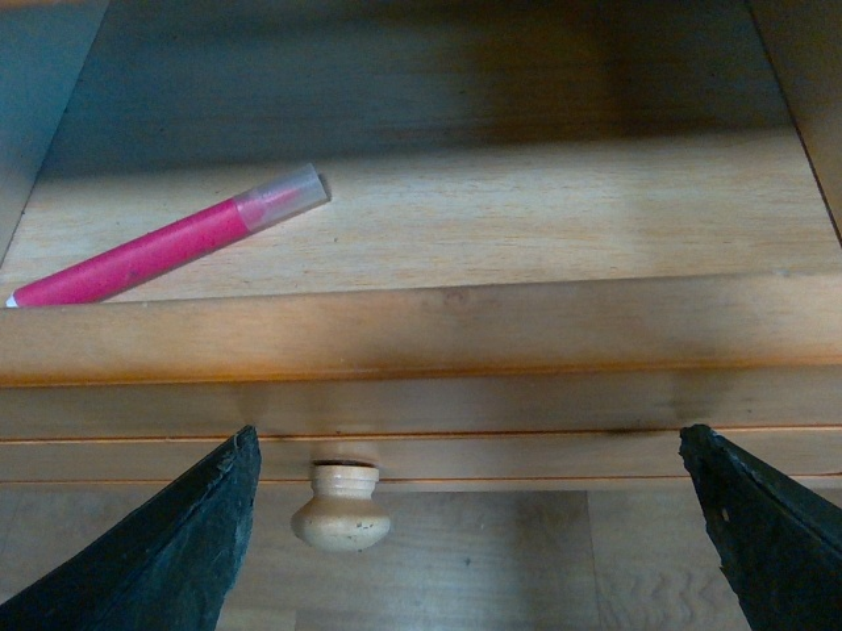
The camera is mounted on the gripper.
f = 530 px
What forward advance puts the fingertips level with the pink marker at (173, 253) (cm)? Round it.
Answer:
roughly 10 cm
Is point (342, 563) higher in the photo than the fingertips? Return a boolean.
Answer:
false
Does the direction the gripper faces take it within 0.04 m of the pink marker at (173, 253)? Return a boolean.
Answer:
false
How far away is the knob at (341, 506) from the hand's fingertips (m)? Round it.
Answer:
roughly 0.03 m
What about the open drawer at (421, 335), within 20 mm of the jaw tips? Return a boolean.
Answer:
false
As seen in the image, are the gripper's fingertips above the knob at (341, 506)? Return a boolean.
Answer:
true
